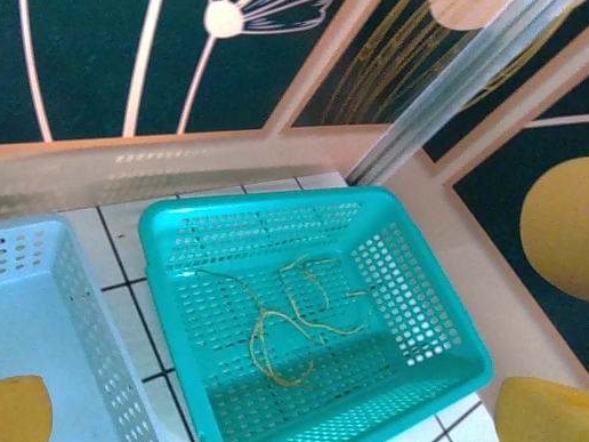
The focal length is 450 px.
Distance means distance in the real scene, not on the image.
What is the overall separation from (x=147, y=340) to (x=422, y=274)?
0.335m

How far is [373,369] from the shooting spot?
55.4 centimetres

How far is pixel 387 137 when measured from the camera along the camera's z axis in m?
0.711

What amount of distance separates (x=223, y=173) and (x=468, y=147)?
35.1 cm

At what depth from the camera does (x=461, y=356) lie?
52.6cm

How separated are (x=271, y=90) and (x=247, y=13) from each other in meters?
0.112

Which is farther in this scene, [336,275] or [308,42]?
[336,275]

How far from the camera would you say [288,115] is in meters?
0.530

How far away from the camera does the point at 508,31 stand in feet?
1.875

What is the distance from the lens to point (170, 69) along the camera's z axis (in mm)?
375

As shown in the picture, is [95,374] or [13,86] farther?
[95,374]

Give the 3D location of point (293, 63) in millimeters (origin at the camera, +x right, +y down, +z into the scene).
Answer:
(-1, -156, 452)

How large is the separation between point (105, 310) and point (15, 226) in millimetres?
99

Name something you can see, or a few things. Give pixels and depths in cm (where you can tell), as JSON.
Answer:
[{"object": "tan cable", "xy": [316, 324]}, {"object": "teal basket", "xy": [421, 288], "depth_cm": 56.8}]

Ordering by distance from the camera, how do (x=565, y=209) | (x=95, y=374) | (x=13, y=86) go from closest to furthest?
(x=13, y=86) → (x=95, y=374) → (x=565, y=209)

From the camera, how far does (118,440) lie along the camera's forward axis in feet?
1.212

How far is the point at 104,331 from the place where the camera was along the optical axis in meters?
0.351

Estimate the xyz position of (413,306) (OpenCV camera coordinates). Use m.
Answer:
(0.149, 0.108, 0.574)
